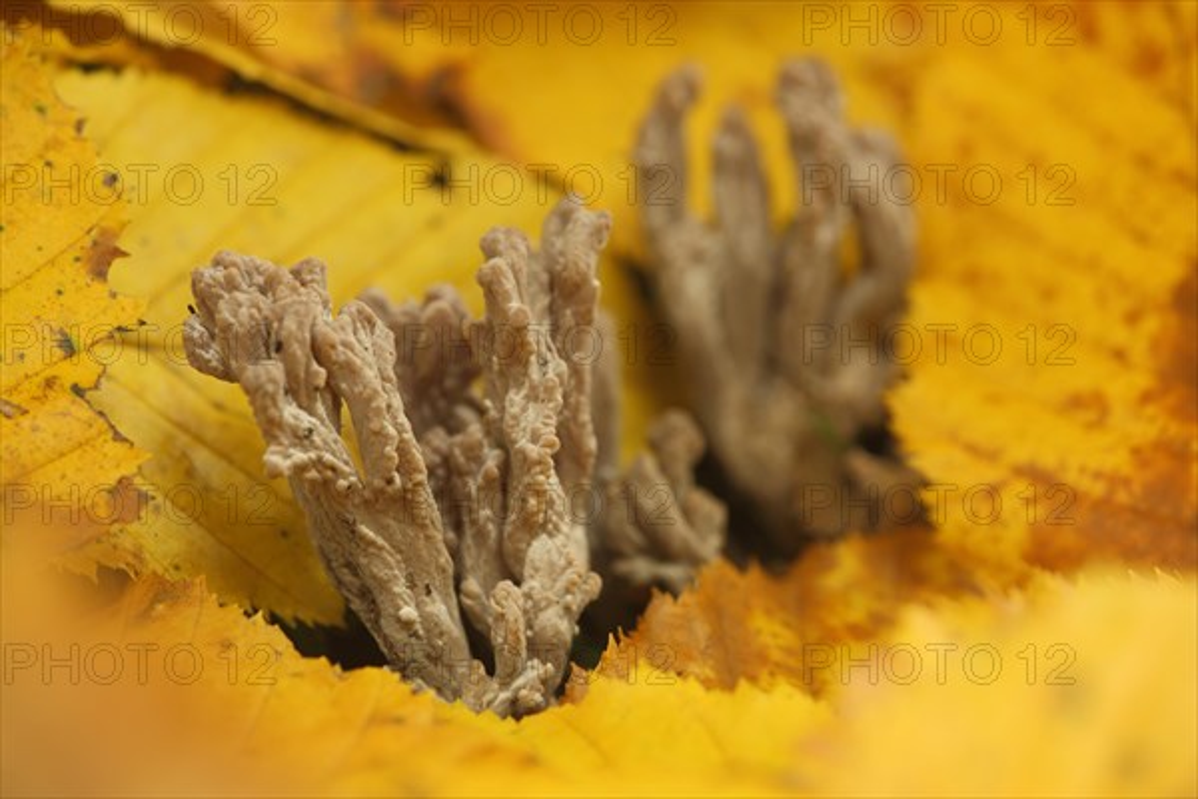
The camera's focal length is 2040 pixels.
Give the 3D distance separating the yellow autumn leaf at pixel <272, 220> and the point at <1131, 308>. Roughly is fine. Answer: 9cm
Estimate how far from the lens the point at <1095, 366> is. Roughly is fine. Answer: 21cm
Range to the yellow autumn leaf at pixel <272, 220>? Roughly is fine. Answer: 21cm
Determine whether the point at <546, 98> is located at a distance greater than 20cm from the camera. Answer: yes
